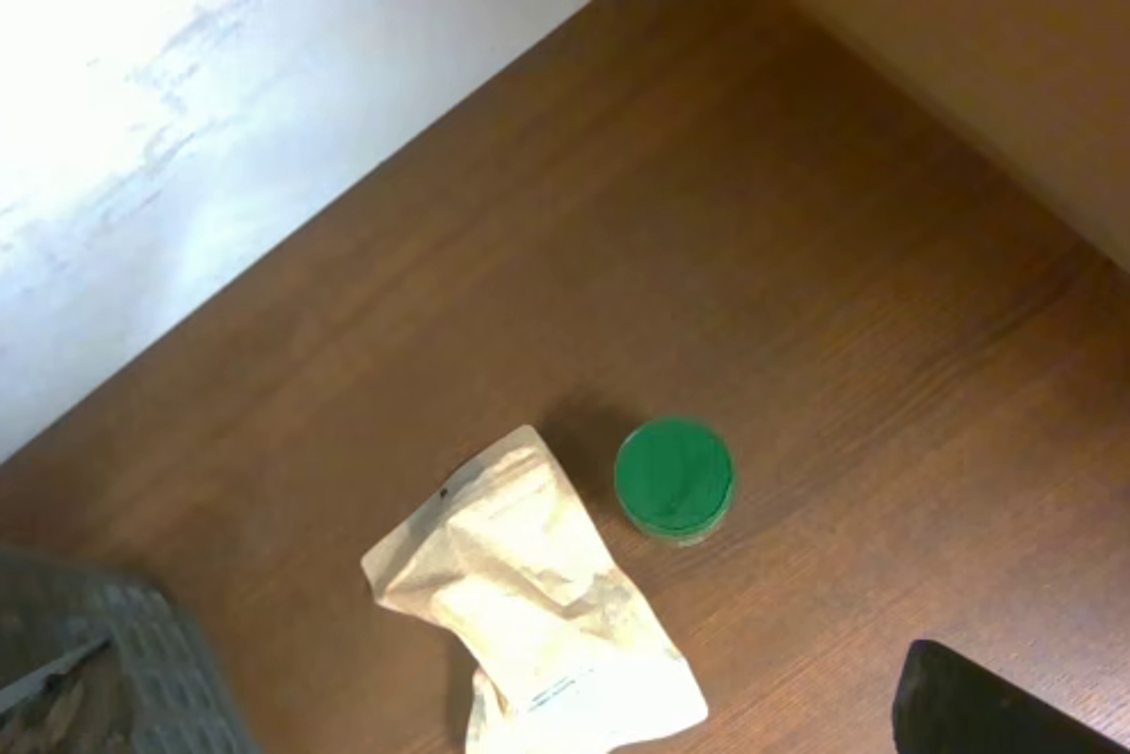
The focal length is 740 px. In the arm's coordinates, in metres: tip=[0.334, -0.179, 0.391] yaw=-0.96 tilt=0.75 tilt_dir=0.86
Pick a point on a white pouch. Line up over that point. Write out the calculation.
White pouch: at (491, 563)
Spot straight below the gripper: (658, 646)
Gap right in the picture ≈ -0.101 m
Gap up in the picture ≈ 0.050 m
Picture right, in the arm's axes = (cos(yaw), sin(yaw)) = (cos(-0.96), sin(-0.96)) = (0.574, -0.819)
Picture up, in the arm's axes = (-sin(yaw), cos(yaw)) = (0.819, 0.574)
Move = gap right × picture right + gap up × picture up = -0.101 × (0.574, -0.819) + 0.050 × (0.819, 0.574) = (-0.017, 0.111) m
Goal = tip + move = (0.334, -0.179) + (-0.017, 0.111) = (0.317, -0.068) m
Length of the move = √((-0.017)² + 0.111²) = 0.112 m
Lined up to begin with (within 0.02 m)? 0.112 ≥ 0.02, so no
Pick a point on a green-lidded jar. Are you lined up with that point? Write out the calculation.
Green-lidded jar: at (674, 464)
Spot straight below the gripper: (658, 646)
Gap right in the picture ≈ 0.016 m
Gap up in the picture ≈ 0.098 m
Picture right, in the arm's axes = (cos(yaw), sin(yaw)) = (cos(-0.96), sin(-0.96)) = (0.574, -0.819)
Picture up, in the arm's axes = (-sin(yaw), cos(yaw)) = (0.819, 0.574)
Move = gap right × picture right + gap up × picture up = 0.016 × (0.574, -0.819) + 0.098 × (0.819, 0.574) = (0.089, 0.043) m
Goal = tip + move = (0.334, -0.179) + (0.089, 0.043) = (0.423, -0.136) m
Length of the move = √(0.089² + 0.043²) = 0.099 m
Lined up (within 0.02 m)? 0.099 ≥ 0.02, so no
